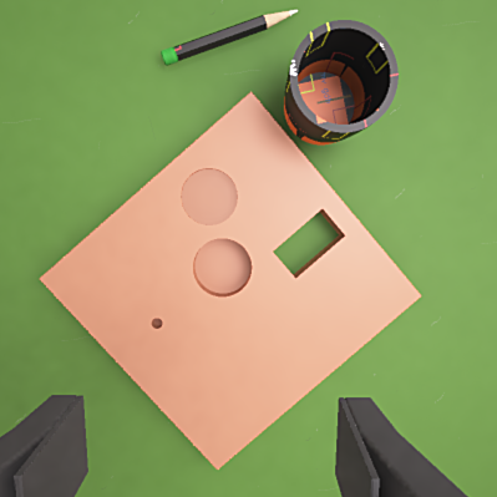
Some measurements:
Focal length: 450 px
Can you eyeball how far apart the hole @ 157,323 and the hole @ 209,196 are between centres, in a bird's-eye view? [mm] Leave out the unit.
94
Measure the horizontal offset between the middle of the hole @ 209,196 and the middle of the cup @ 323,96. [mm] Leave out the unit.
102
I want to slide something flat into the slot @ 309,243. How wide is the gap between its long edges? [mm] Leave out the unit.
25
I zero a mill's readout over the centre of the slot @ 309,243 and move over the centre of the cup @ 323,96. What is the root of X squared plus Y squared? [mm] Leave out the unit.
97
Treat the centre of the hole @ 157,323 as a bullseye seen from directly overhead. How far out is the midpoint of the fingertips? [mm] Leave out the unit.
47
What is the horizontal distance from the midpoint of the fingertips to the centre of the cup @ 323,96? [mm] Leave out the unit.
156
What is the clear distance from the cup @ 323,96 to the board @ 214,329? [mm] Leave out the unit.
6
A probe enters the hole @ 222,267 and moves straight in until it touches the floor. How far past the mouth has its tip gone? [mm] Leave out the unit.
17
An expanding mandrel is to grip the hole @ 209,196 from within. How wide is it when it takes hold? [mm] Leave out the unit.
38
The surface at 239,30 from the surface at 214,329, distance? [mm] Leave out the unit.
204
